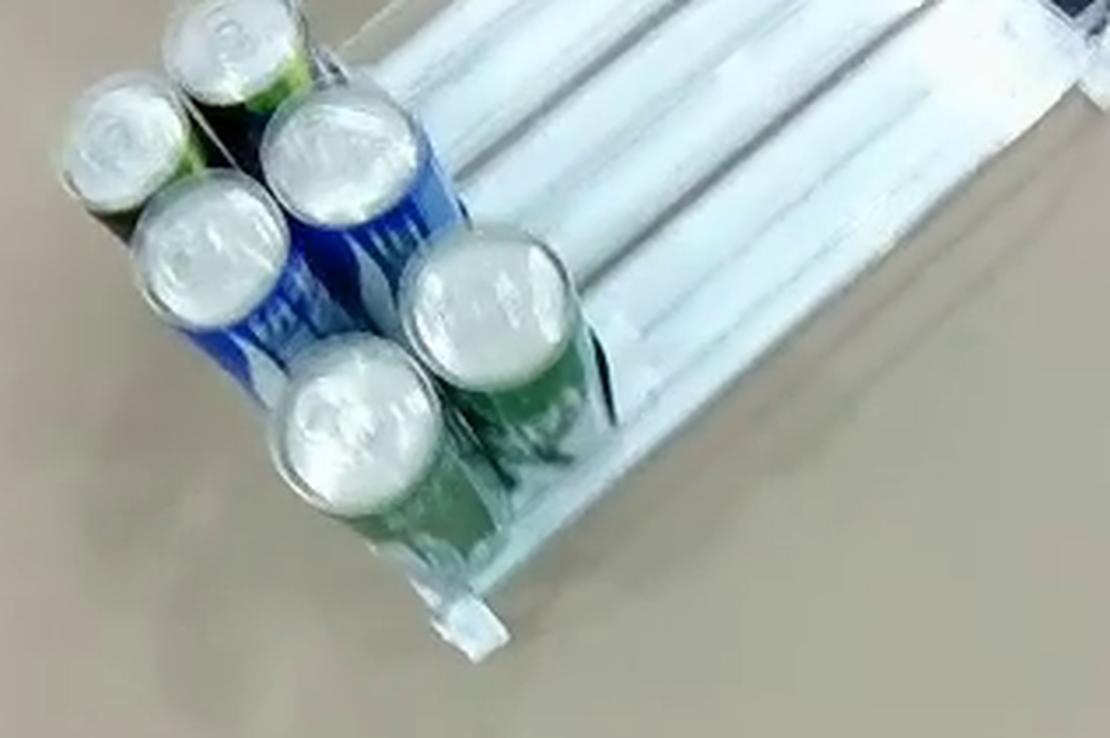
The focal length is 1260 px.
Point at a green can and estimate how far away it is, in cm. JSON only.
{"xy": [369, 445], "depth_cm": 37.1}
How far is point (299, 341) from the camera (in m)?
0.43
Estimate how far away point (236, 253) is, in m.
0.39
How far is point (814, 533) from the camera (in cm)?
48.4
